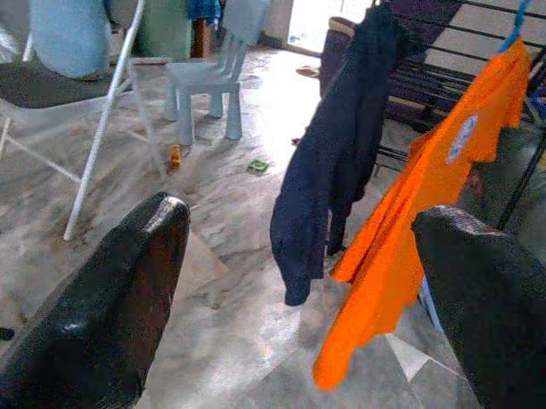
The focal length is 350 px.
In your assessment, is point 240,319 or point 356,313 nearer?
point 356,313

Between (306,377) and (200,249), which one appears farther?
(200,249)

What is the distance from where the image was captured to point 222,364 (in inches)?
33.91

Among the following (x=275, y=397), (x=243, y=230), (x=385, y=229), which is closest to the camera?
(x=385, y=229)

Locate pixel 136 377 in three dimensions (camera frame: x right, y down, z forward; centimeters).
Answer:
(-2.8, 3.6, 7.0)

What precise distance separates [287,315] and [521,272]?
97.9cm

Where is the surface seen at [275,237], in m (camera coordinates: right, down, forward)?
(0.006, 0.057, 0.557)

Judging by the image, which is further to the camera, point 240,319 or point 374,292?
point 240,319

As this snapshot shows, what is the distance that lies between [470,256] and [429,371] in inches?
40.88

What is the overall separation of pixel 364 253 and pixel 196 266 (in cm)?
65.7

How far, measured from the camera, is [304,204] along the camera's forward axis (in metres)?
0.511

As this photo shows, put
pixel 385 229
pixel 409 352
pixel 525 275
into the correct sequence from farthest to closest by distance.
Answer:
pixel 409 352 > pixel 385 229 > pixel 525 275

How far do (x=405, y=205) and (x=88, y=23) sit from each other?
0.981 meters

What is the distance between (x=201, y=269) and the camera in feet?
3.515

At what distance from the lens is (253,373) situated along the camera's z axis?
0.857 m

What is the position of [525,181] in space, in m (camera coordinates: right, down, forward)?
(0.734, -0.057, 1.004)

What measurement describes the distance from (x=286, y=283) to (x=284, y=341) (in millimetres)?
413

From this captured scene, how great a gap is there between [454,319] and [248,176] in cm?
142.1

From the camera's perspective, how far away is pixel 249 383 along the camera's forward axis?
83.8 centimetres

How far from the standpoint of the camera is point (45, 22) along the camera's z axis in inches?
39.30

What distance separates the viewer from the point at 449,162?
485 mm

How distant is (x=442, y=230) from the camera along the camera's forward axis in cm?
8.8

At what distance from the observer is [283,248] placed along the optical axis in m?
0.553
